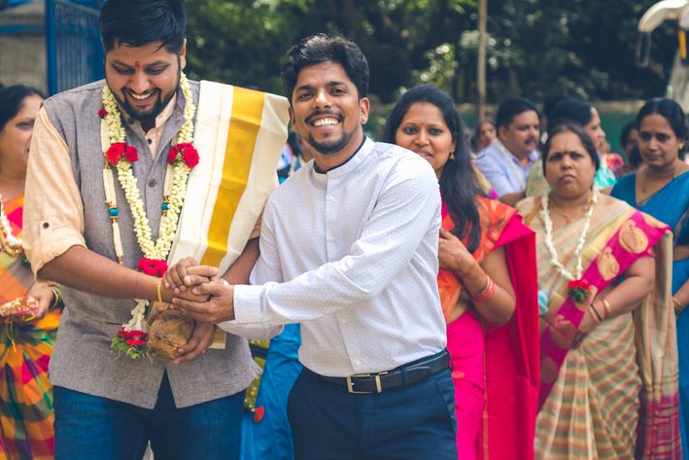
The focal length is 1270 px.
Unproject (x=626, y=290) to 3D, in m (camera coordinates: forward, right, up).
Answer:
(5.34, 1.17, -0.25)

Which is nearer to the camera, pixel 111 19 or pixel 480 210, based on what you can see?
pixel 111 19

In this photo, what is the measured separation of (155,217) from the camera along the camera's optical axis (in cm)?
350

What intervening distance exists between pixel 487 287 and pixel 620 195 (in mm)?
2300

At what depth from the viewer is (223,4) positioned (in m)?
18.9

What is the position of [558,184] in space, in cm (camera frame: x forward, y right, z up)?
(546, 91, 19)

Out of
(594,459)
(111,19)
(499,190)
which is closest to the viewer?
(111,19)

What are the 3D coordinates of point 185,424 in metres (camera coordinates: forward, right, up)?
(3.49, -0.44, -0.54)

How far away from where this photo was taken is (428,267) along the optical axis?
359cm

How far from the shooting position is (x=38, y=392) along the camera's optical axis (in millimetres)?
4665

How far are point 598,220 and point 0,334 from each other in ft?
8.27

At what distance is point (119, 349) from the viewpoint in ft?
11.2

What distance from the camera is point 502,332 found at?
4783 mm

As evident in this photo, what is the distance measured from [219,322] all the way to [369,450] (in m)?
0.56

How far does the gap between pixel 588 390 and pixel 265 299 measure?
244 centimetres

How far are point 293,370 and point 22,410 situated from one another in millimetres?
1075

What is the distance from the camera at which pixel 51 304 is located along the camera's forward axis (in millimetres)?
4757

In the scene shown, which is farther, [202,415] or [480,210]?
[480,210]

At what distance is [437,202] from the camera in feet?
11.8

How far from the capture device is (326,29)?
22.5m

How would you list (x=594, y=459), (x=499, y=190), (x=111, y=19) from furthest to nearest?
1. (x=499, y=190)
2. (x=594, y=459)
3. (x=111, y=19)

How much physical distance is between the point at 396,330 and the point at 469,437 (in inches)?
41.3
